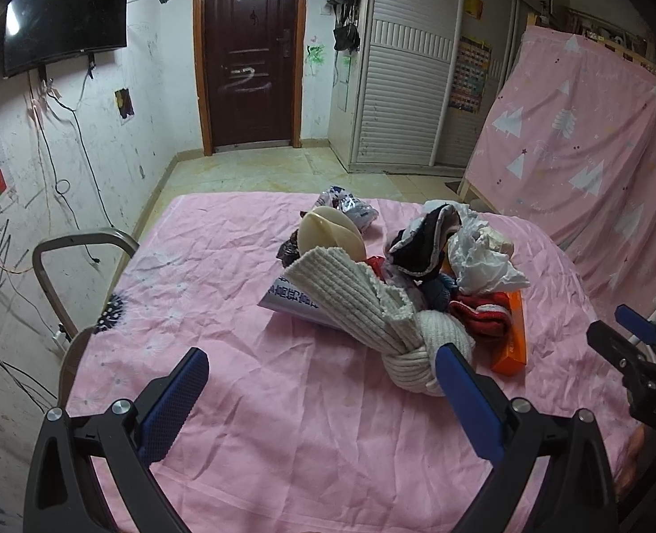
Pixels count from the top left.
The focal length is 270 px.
Query: what is distance of the surface at (522,242) to the camera
Result: The distance between the lens and the surface at (522,242) is 31.6 cm.
Query: In this image, is the surface at (245,474) over 23 cm away from the camera? Reply YES or NO.
Result: NO.
Query: Tell me the distance from the viewpoint to the surface at (477,293).
Result: The surface at (477,293) appears at a camera distance of 20.1 cm.
Query: Tell me which of the surface at (517,92) and the surface at (154,96) sits nearer to the lens.
Result: In this photo, of the surface at (517,92) and the surface at (154,96), the one closer to the camera is the surface at (517,92).
Query: What's the depth of the surface at (464,276) in this frame?
Result: From the viewpoint of this photo, the surface at (464,276) is 20.6 cm away.
